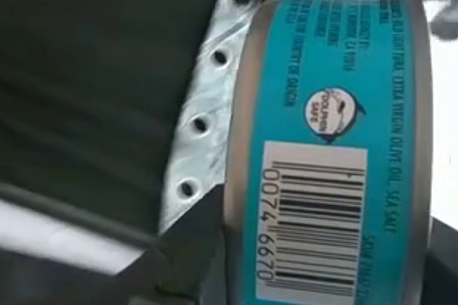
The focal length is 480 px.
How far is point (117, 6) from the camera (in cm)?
116.1
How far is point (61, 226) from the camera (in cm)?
105.4
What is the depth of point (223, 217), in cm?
8.4
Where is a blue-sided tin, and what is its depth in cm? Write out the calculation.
Location: (329, 161)
Opposite edges: (227, 176), (429, 184)
Apparent size = sqrt((429 - 227)**2 + (184 - 176)**2) = 202 px
Actual size ~ 3.5 cm
Depth = focal length * actual size / apparent size = 480 * 3.5 / 202 = 8.3 cm
